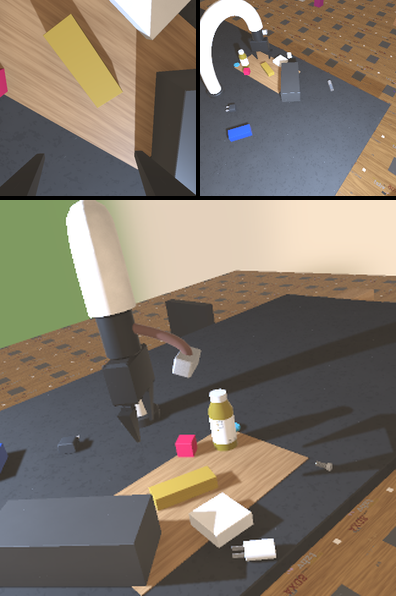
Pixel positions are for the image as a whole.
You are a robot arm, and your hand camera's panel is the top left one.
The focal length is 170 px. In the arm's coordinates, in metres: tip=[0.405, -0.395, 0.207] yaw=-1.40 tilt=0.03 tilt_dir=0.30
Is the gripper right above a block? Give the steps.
Block: pixel (82, 60)
Where the gripper would land: (88, 91)
Error right in the picture ≈ -0.006 m
Error up in the picture ≈ 0.045 m
Picture right, in the arm's axes = (cos(yaw), sin(yaw)) = (cos(-1.40), sin(-1.40)) = (0.170, -0.985)
Picture up, in the arm's axes = (-sin(yaw), cos(yaw)) = (0.985, 0.170)
Move = error right · picture right + error up · picture up = -0.006 · (0.170, -0.985) + 0.045 · (0.985, 0.170) = (0.043, 0.014) m
Goal = tip + move = (0.405, -0.395) + (0.043, 0.014) = (0.448, -0.381) m
Distance to move = √(0.043² + 0.014²) = 0.045 m
Lined up (within 0.02 m)? 0.045 ≥ 0.02, so no
